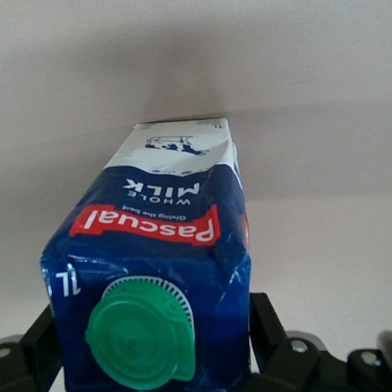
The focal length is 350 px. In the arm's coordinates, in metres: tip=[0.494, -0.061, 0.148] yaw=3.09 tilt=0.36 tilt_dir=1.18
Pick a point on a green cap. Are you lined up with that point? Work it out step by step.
Green cap: at (140, 335)
Going straight down, the gripper lands at: (192, 168)
Offset right in the image ≈ 0.004 m
Offset up in the image ≈ 0.040 m (measured in the arm's xy plane; from this camera angle, the point appears below the landing spot)
Image right, in the arm's axes = (cos(yaw), sin(yaw)) = (cos(3.09), sin(3.09)) = (-0.999, 0.052)
Image up, in the arm's axes = (-sin(yaw), cos(yaw)) = (-0.052, -0.999)
Move = offset right × image right + offset up × image up = 0.004 × (-0.999, 0.052) + 0.040 × (-0.052, -0.999) = (-0.006, -0.040) m
Goal = tip + move = (0.494, -0.061) + (-0.006, -0.040) = (0.488, -0.101) m
Distance to move = √((-0.006)² + (-0.040)²) = 0.040 m
Lined up (within 0.02 m)? 0.040 ≥ 0.02, so no
